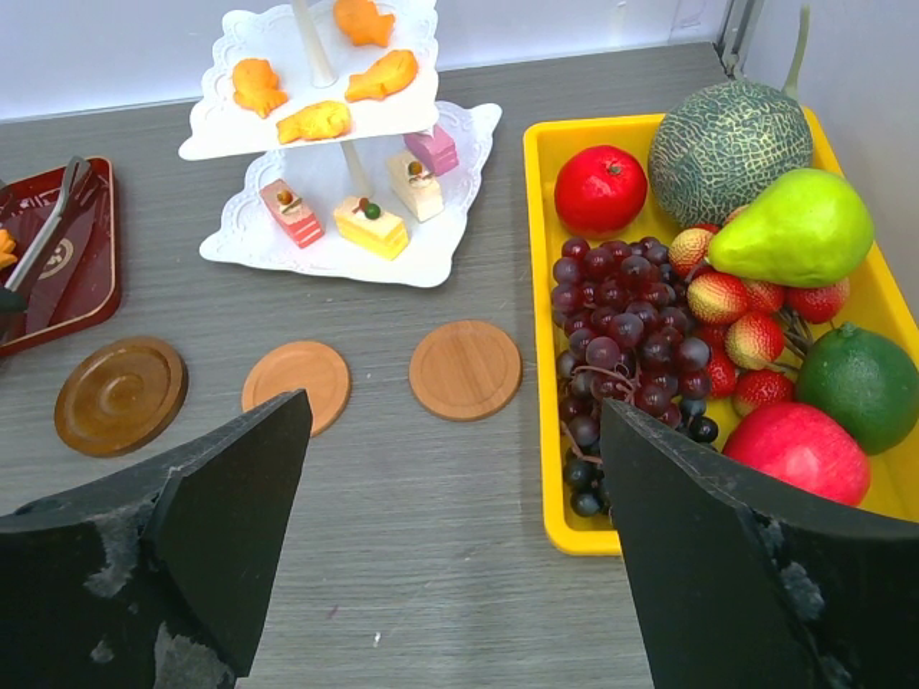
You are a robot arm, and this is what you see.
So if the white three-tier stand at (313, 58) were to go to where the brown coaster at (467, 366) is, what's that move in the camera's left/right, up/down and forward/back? Right: 12.0 cm, then down: 24.1 cm, then forward: 1.2 cm.
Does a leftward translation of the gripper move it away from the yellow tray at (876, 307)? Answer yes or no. Yes.
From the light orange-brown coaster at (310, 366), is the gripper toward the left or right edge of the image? Right.
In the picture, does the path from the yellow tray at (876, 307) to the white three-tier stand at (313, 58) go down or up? Up.
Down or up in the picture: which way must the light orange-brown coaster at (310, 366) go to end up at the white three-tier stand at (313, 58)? Up.
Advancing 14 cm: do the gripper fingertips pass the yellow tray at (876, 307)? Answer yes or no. No.
